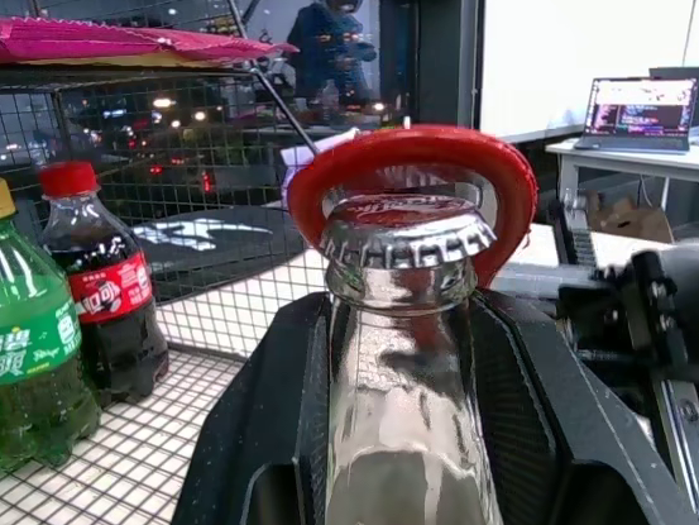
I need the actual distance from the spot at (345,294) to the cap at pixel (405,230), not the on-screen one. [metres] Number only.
0.017
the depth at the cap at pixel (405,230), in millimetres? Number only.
76
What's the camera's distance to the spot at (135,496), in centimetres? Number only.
25.7
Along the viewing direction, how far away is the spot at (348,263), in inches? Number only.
3.2
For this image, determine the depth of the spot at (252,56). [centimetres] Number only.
24.9
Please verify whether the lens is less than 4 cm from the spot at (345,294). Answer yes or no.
no
